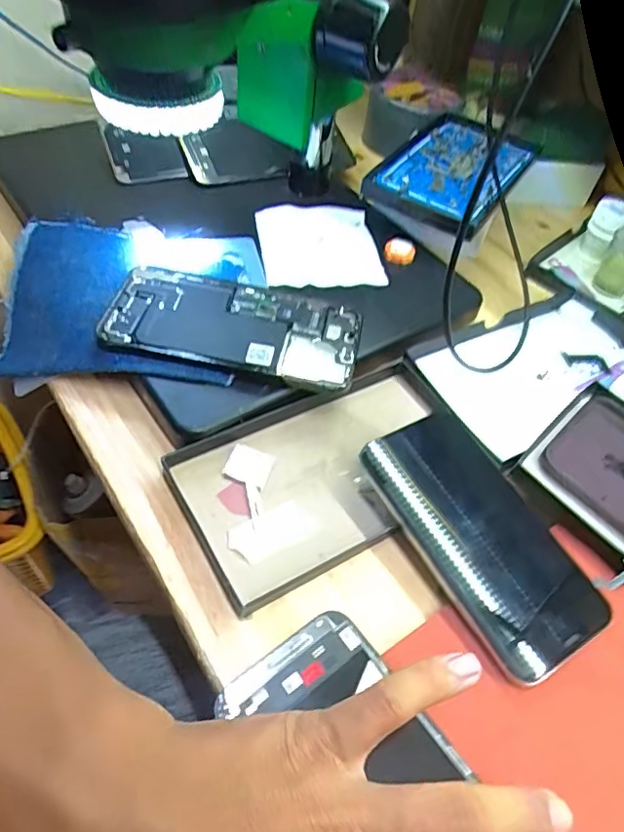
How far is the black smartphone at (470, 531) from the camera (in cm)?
29.7
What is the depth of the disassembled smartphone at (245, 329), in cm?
36.0
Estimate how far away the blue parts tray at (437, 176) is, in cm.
46.7
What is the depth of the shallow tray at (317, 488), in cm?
32.9
